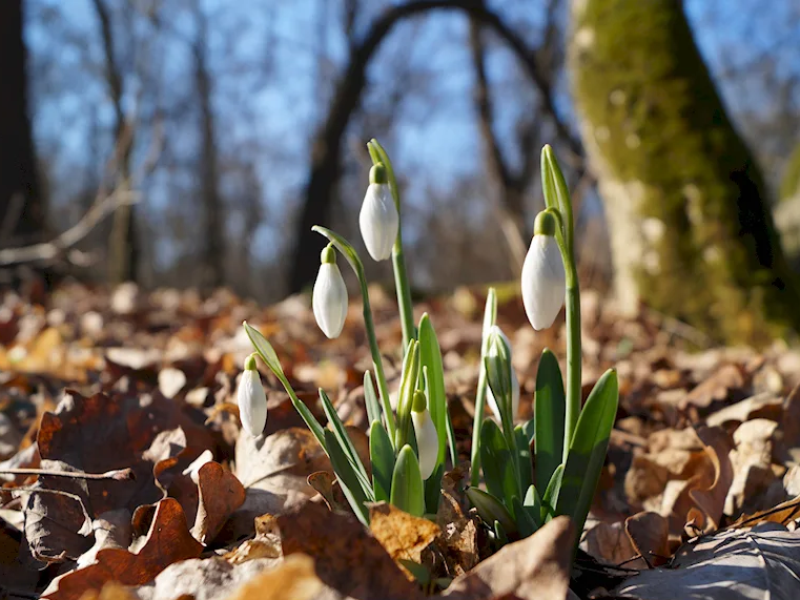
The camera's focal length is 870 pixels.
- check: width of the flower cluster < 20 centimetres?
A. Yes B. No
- A. Yes
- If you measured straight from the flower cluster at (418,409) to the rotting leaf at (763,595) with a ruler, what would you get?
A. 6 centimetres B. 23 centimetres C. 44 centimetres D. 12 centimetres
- D. 12 centimetres
